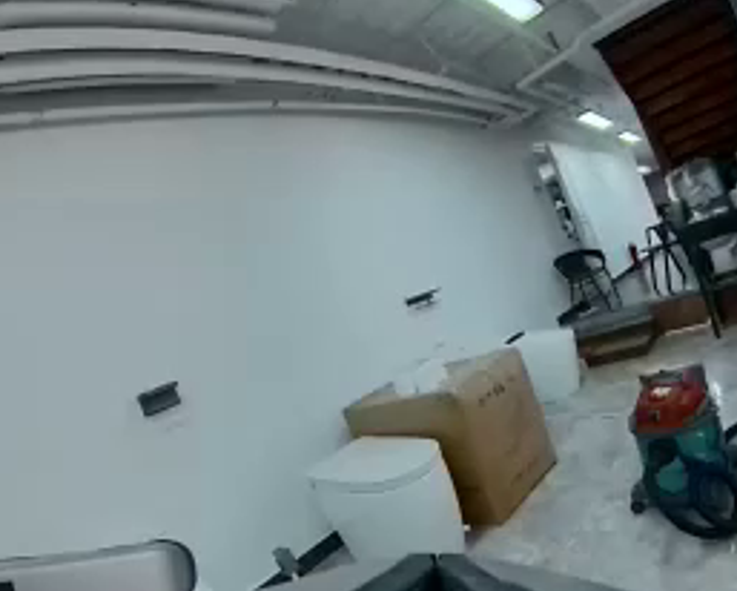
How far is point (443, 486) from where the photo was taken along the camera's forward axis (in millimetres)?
1541

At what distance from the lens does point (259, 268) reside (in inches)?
91.97

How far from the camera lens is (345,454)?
6.485 ft

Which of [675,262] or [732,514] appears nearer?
[732,514]

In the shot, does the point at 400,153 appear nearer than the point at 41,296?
No

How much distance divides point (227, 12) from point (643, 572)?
2873 mm

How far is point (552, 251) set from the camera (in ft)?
15.243

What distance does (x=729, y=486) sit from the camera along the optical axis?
3.324 ft

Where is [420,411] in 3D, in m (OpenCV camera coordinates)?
(0.218, 0.504, 1.821)

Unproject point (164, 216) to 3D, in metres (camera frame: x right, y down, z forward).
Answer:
(-1.012, -0.397, 2.103)

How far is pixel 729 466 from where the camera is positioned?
1135 mm

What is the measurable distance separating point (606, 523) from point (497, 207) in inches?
130.51

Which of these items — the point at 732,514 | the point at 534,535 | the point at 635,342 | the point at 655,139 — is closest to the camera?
the point at 732,514

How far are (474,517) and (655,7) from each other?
13.763ft

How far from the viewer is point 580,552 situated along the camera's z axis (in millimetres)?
1221

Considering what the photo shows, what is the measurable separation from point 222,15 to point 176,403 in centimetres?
183.9

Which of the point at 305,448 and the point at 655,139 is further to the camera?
the point at 655,139

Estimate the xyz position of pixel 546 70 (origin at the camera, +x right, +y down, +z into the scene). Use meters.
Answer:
(1.535, -2.071, 3.501)

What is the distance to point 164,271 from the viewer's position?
2022 mm

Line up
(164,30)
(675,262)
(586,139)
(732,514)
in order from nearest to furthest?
(732,514) < (164,30) < (675,262) < (586,139)

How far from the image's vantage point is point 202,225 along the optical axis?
221.2 cm

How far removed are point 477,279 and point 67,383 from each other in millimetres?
2899

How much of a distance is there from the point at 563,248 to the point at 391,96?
9.262 feet
